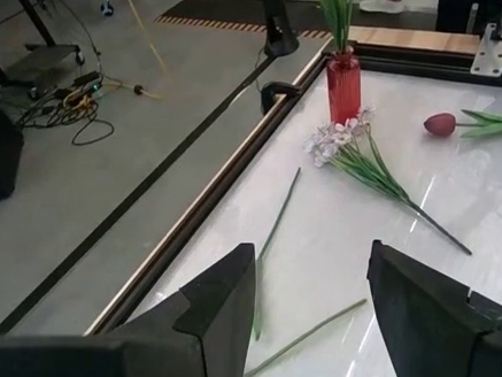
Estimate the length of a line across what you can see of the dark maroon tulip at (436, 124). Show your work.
True size ≈ 4.5 cm
Opposite edges: (424, 124), (455, 124)
Size in pixels = 455 - 424 = 31 px
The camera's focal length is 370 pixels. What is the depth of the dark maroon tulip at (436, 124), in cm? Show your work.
Distance from the camera = focal length × true size / size in pixels = 370 × 4.5 / 31 = 53.7 cm
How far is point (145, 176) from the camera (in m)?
1.954
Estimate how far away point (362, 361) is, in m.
0.388
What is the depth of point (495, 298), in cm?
40.6
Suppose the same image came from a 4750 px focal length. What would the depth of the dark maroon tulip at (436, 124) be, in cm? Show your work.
Distance from the camera = focal length × true size / size in pixels = 4750 × 4.5 / 31 = 689.5 cm
